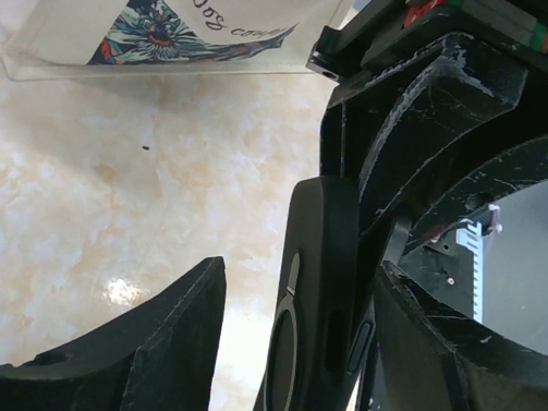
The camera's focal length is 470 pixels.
Determine whether the spot at pixel 223,302 or the spot at pixel 497,353 is closer to the camera.
Options: the spot at pixel 497,353 | the spot at pixel 223,302
Answer: the spot at pixel 497,353
Give the depth of the spot at pixel 471,240 relative to the camera.
Options: 56.6 centimetres | 31.6 centimetres | 17.6 centimetres | 101.4 centimetres
Answer: 56.6 centimetres
So which is further, the spot at pixel 262,89 or the spot at pixel 474,372?
Options: the spot at pixel 262,89 | the spot at pixel 474,372
Answer: the spot at pixel 262,89
